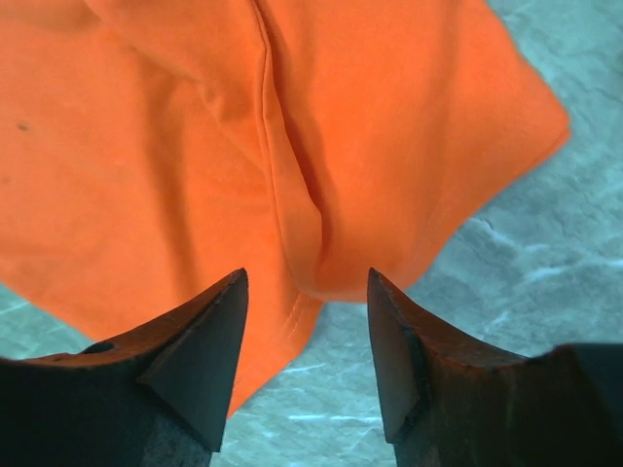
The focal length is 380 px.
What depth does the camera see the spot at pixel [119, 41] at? I'd say 168mm.
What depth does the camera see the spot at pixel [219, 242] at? I'd say 207mm.
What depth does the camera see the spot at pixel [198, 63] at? I'd say 160mm.
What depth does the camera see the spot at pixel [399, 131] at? I'd say 166mm.
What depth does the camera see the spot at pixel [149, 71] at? I'd say 171mm.
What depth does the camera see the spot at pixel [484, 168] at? I'd say 169mm.
